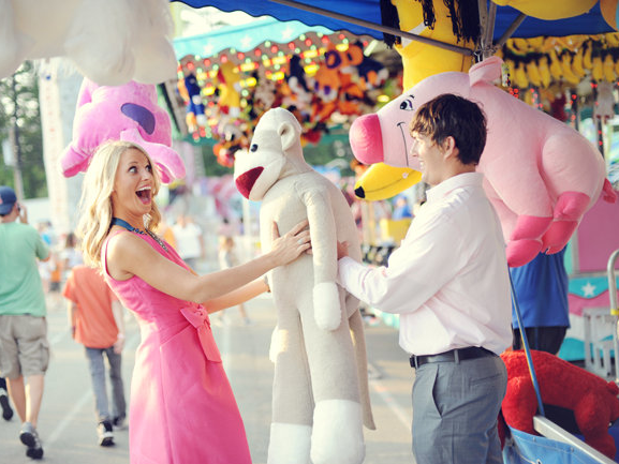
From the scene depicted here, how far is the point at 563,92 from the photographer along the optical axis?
21.7ft

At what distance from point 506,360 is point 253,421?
9.63ft

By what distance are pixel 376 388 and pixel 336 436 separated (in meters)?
3.80

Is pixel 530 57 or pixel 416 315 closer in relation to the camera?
pixel 416 315

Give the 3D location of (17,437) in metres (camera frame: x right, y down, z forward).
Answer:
(-2.20, 1.56, 5.16)

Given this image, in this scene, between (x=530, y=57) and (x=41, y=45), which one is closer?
(x=41, y=45)

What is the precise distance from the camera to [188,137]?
1014 centimetres

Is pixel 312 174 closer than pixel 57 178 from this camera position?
Yes

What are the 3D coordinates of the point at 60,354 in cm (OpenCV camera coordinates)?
(-309, 152, 849)

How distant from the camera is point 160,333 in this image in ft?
7.92

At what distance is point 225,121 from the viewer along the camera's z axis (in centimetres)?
675

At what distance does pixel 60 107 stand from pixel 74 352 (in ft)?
9.98

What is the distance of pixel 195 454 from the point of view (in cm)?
233

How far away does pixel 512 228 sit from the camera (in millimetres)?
2719

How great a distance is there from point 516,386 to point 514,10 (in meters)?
1.97

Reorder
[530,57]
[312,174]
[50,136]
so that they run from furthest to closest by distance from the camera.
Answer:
[50,136] → [530,57] → [312,174]

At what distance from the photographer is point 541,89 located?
20.7 ft

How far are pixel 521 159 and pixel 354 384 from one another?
3.40 feet

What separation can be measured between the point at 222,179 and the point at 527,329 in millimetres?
36865

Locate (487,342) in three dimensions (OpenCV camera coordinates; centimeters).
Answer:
(52, 32, 202)

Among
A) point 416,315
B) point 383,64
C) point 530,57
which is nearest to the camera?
point 416,315

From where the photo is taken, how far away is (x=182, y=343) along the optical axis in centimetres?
242

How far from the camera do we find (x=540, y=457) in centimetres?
230
